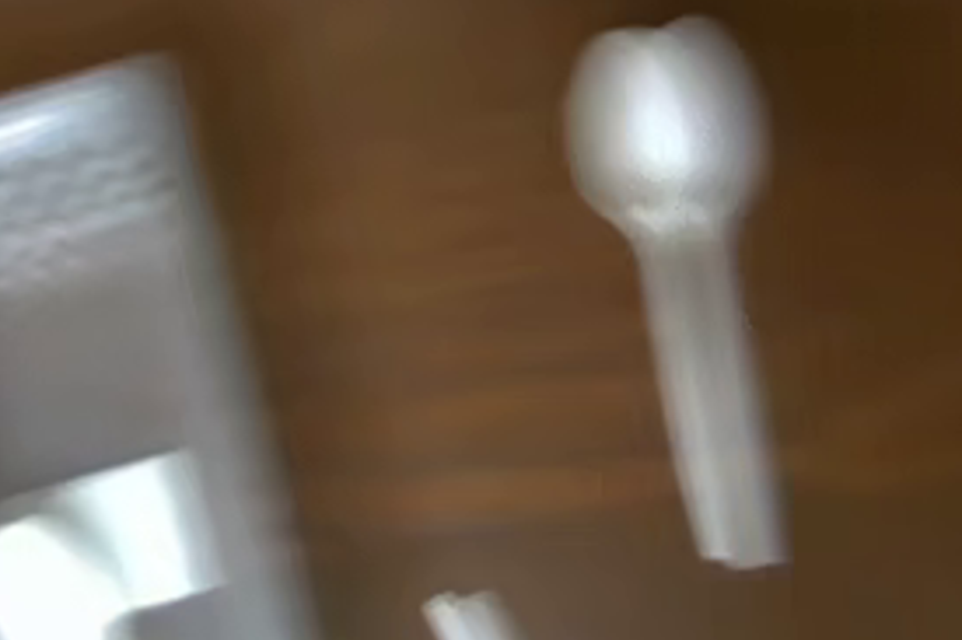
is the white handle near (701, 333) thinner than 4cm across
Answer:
yes
